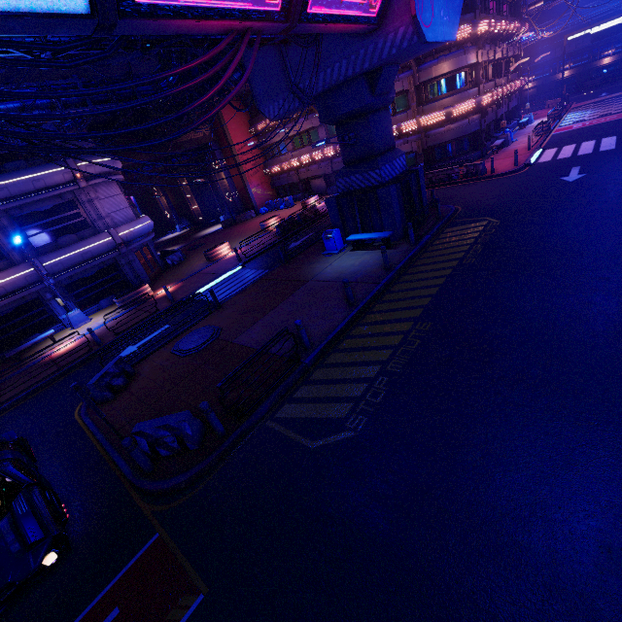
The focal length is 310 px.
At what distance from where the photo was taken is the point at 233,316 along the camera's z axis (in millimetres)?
14117

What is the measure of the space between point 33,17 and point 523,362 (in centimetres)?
1093

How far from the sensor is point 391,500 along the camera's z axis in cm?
548

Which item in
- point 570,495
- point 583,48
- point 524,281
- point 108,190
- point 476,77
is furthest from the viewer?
point 583,48

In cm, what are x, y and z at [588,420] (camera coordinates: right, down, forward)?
(501, 197, 562)

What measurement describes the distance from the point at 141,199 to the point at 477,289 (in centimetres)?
6191

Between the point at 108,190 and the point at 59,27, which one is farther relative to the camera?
the point at 108,190

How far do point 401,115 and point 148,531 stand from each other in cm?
3150

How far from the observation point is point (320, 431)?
7.25 m

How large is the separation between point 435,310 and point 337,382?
4113 mm

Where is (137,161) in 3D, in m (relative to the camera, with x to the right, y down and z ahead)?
(-4.02, -3.46, 7.20)

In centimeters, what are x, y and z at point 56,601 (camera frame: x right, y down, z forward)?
(-471, 537, 576)

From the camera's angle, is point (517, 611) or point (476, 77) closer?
point (517, 611)

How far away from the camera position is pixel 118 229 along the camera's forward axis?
22.1 metres

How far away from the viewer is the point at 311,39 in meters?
12.9

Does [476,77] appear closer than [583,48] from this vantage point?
Yes

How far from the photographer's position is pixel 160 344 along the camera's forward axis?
13.9 metres

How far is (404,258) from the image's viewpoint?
13.9m

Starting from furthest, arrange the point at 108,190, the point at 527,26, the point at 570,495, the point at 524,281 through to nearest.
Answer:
1. the point at 527,26
2. the point at 108,190
3. the point at 524,281
4. the point at 570,495

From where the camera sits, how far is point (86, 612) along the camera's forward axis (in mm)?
5430

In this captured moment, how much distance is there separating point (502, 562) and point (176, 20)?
425 inches

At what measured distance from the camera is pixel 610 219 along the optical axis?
11602mm

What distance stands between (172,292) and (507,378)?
64.4 feet
